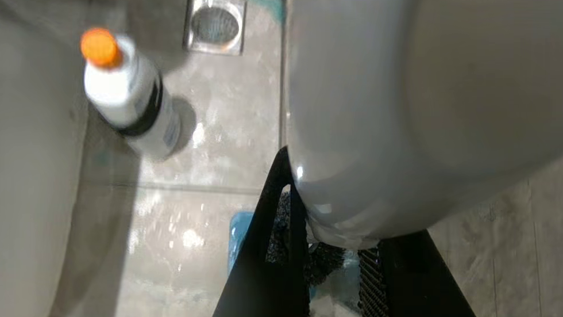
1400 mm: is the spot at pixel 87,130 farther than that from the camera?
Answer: no
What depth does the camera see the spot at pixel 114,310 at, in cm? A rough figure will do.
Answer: Along the camera's viewing axis, the spot at pixel 114,310 is 54 cm out.
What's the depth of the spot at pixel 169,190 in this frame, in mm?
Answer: The z-distance from the camera to the spot at pixel 169,190 is 582 mm.
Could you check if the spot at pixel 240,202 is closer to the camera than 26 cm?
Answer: no
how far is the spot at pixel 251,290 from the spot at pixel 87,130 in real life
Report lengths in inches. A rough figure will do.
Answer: Measured point to point, the spot at pixel 87,130 and the spot at pixel 251,290 are 23 in apart.
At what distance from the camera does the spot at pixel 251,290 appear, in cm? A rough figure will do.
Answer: The depth of the spot at pixel 251,290 is 8 cm.
